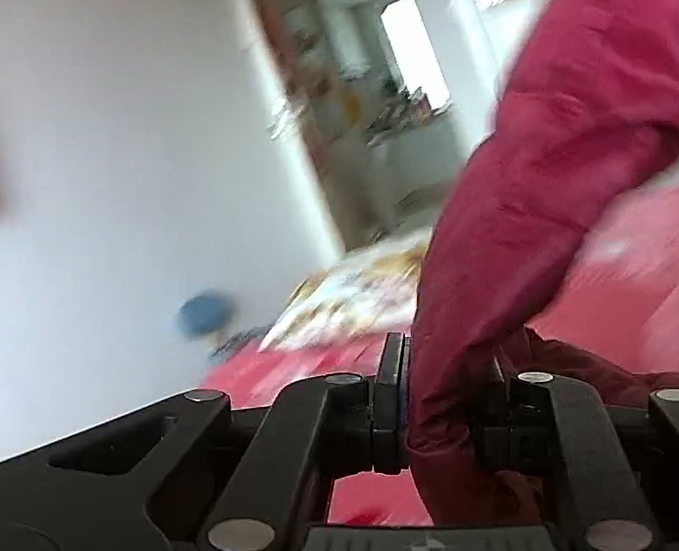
Give the 3D distance separating the spot at pixel column 662, row 292 and the spot at pixel column 600, row 145. Use a full sentence.
Taking depth into account, the spot at pixel column 662, row 292 and the spot at pixel column 600, row 145 are 0.73 m apart.

Give the 3D distance separating the spot at pixel column 222, row 126 and the spot at pixel column 420, row 454. Use a full sentence.
Taking depth into account, the spot at pixel column 222, row 126 and the spot at pixel column 420, row 454 are 2.87 m apart.

Give the 3D distance separating the spot at pixel column 235, row 164 and the spot at pixel column 195, row 26. Use a full sentence.
Taking depth into account, the spot at pixel column 235, row 164 and the spot at pixel column 195, row 26 are 0.69 m apart.

